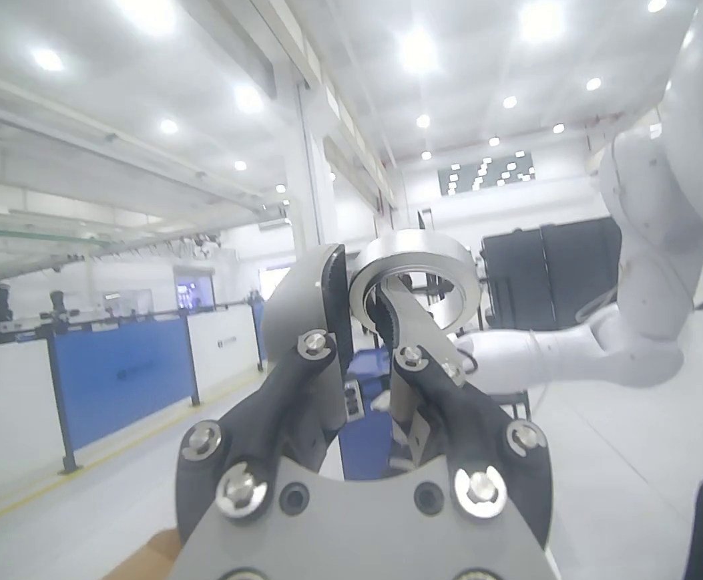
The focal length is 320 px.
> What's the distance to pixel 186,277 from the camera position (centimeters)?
Roughly 560.2 cm from the viewpoint.
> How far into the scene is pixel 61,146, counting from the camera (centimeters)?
The camera is 356.2 cm from pixel 61,146.
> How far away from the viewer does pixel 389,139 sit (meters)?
7.213 m.
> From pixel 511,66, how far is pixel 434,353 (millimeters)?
About 7142 mm apart.
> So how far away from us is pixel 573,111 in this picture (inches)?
Close to 246.8 in.
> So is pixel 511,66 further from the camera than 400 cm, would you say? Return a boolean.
True
